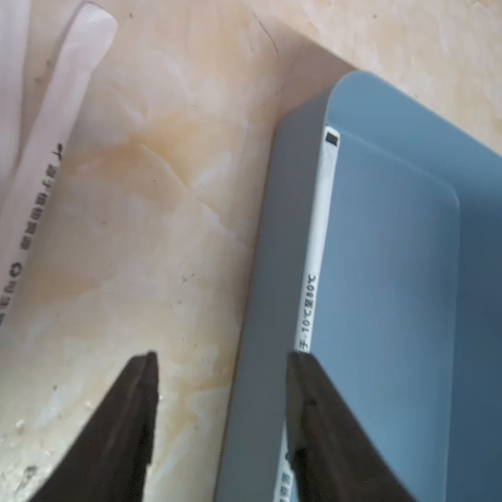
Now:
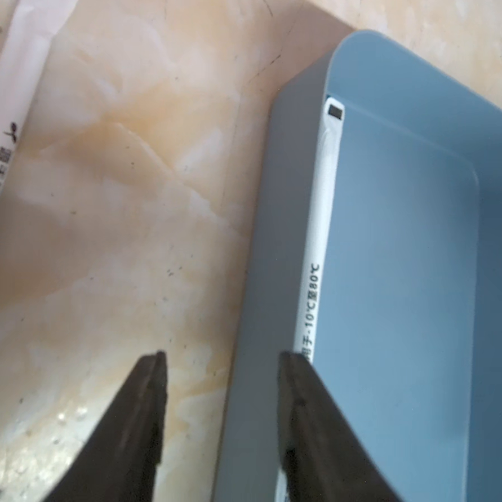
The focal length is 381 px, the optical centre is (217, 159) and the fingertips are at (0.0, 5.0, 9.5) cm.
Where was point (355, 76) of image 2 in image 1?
[351, 110]
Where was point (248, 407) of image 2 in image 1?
[251, 401]
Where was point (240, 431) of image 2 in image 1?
[243, 423]
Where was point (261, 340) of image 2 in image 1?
[263, 342]
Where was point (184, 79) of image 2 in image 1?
[200, 106]
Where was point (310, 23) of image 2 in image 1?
[310, 59]
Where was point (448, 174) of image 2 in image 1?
[432, 198]
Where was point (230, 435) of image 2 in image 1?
[233, 429]
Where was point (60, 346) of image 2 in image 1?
[89, 341]
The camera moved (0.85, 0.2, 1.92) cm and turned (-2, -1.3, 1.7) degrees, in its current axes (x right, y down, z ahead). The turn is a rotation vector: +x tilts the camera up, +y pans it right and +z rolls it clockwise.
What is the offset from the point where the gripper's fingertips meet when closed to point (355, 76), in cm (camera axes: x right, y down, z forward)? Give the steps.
Same point in image 1: (351, 110)
Lens distortion: small, but non-square pixels can throw off triangulation
Depth by eye ≈ 16.9 cm
Right of the camera ≈ 6.1 cm
Down from the camera ≈ -3.4 cm
Offset = (right, down, depth) - fingertips = (6.1, -3.4, 16.9) - (0.0, 5.0, 9.5) = (6.1, -8.4, 7.4) cm
Would closing now pinch that exact spot? no
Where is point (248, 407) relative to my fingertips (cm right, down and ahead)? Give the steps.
Same point in image 1: (251, 401)
Lens distortion: small
Corrected for the turn = (251, 401) rotated by (2, 1.3, -1.7) degrees = (266, 382)
Parallax in y = 382 - 407 = -25 px
Pixels from centre = 382 - 159 = 223 px
Depth = (focal length × move down - pixels from centre × move ahead) / parallax = (381 × 0.2 - 223 × 1.92) / (-25) = (76.2 - 428.16) / (-25) = -351.96 / (-25) = 14.1 cm
Right of the camera ≈ 1.1 cm
Down from the camera ≈ 8.6 cm
Offset = (right, down, depth) - fingertips = (1.1, 8.6, 14.1) - (0.0, 5.0, 9.5) = (1.1, 3.6, 4.6) cm
Would closing now pinch that exact spot? no
